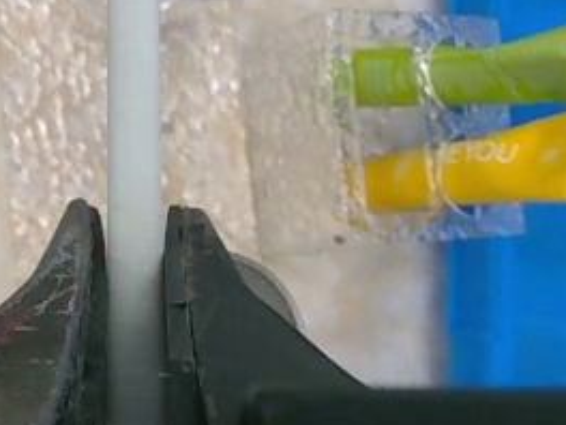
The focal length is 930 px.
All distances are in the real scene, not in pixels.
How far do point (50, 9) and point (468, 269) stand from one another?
235mm

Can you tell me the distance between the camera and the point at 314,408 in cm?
3.6

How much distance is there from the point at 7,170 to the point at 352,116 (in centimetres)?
16.5

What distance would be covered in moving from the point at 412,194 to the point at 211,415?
0.367 meters

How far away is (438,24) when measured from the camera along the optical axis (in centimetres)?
41.8

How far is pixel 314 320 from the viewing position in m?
0.470

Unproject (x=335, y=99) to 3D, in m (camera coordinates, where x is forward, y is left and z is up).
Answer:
(0.452, -0.025, 0.055)

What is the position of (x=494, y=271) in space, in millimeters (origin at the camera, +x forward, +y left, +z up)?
(453, -97, -26)

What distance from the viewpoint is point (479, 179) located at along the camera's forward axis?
396mm

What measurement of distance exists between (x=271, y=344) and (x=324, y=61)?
363 millimetres

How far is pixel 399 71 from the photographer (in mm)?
429

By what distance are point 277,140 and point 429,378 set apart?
0.484 feet

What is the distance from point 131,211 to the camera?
0.390 ft

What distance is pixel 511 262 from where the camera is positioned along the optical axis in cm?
45.5

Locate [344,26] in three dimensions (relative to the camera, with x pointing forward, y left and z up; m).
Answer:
(0.439, -0.028, 0.088)

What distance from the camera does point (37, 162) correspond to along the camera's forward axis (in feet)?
1.334

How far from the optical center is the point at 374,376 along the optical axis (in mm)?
483

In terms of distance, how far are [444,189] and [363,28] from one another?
0.088m
